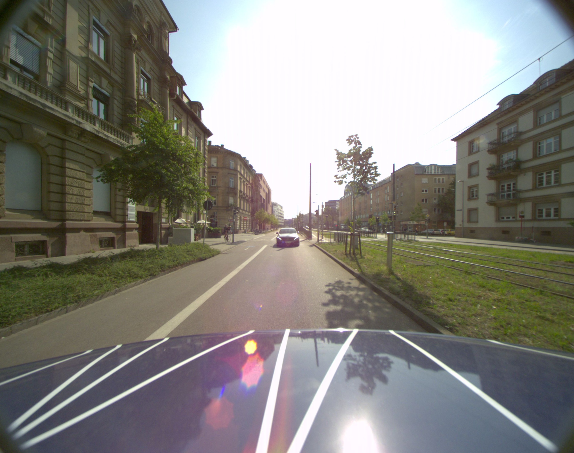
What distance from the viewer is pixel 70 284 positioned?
5.16 m

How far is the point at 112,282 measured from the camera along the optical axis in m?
5.68

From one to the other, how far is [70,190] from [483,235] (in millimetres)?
39596

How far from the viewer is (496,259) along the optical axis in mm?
10443

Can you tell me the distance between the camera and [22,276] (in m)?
5.32

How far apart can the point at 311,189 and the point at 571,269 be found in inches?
840

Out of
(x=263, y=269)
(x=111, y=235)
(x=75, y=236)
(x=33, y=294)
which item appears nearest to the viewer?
(x=33, y=294)

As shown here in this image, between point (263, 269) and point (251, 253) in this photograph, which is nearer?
point (263, 269)

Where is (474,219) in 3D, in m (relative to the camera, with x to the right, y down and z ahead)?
(25.67, -1.24, 27.73)

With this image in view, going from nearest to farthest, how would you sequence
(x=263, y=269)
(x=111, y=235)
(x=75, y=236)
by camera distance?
(x=263, y=269) < (x=75, y=236) < (x=111, y=235)

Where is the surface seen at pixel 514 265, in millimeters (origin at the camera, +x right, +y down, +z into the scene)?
(9743, 1597, 8661)

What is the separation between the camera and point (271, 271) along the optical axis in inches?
299

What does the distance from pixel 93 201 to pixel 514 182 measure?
38.4 m

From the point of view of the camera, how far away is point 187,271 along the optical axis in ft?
26.3

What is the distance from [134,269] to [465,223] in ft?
124

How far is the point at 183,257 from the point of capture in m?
8.97

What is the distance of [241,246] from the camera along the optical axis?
1681cm

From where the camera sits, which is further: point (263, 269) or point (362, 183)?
point (362, 183)

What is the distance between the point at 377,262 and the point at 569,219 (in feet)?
76.4

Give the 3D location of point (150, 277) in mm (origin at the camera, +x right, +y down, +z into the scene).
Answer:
(-4348, 1534, 6375)

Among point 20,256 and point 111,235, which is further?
point 111,235

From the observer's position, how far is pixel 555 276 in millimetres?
6831

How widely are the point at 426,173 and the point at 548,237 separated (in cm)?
3952
